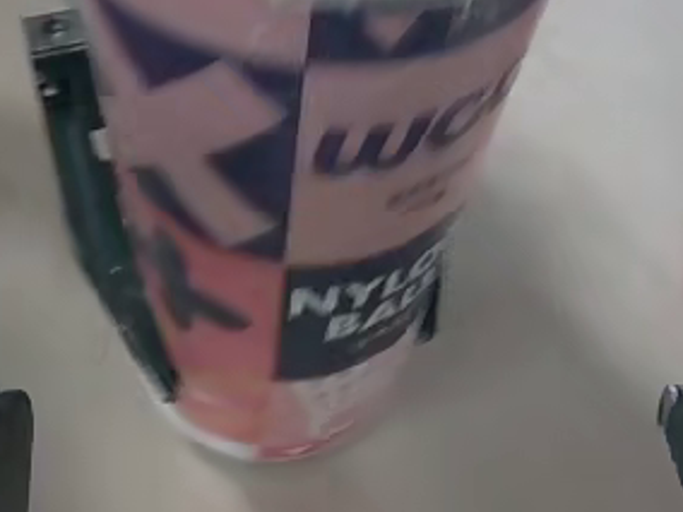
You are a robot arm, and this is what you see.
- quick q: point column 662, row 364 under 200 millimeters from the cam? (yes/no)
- no
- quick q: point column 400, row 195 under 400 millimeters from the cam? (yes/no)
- yes
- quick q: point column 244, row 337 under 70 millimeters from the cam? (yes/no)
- no
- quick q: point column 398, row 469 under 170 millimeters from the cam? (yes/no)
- no
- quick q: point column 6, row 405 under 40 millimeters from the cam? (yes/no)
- no
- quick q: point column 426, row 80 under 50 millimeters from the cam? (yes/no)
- no
